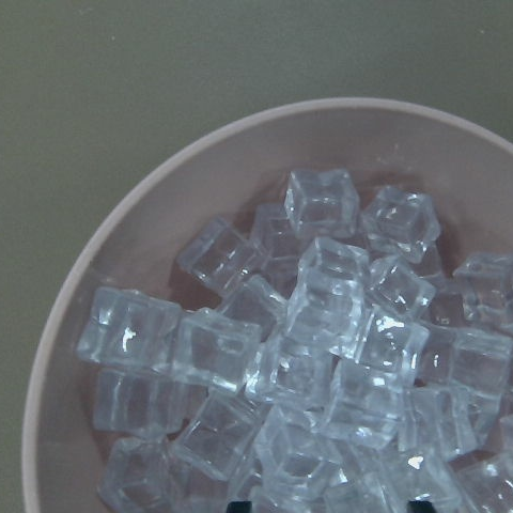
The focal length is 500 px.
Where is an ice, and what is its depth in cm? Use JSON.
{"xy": [322, 198], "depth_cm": 19.2}
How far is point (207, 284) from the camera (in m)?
0.196
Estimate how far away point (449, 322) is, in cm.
21.4
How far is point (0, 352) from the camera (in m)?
0.216
